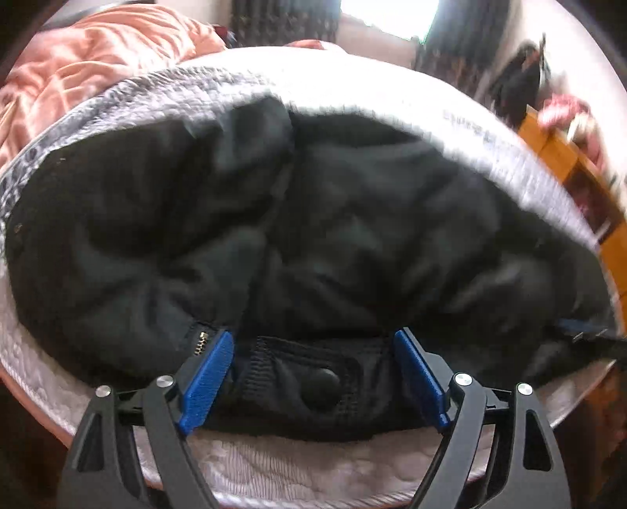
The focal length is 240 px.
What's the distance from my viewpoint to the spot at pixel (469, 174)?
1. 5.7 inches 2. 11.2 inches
1. 5.7 inches
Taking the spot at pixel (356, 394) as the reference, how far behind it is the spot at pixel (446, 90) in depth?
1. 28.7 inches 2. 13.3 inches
1. 28.7 inches
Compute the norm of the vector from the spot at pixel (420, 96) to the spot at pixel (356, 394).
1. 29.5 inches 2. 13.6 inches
1. 29.5 inches
